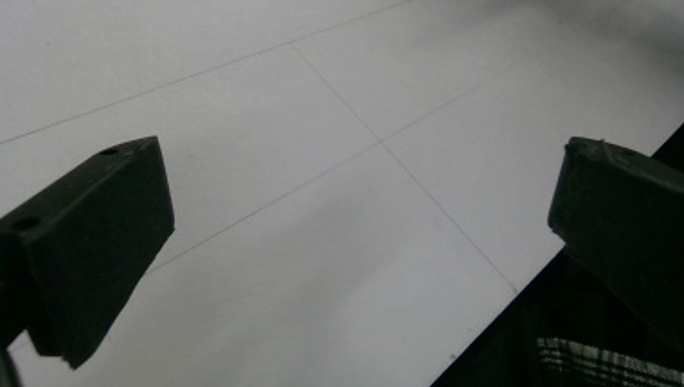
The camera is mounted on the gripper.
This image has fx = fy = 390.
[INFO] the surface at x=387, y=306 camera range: 18.0 centimeters
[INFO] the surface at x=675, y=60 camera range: 34.3 centimeters
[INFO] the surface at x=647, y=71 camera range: 32.5 centimeters
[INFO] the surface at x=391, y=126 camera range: 23.5 centimeters
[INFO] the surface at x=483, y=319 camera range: 18.7 centimeters
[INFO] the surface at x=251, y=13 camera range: 25.8 centimeters
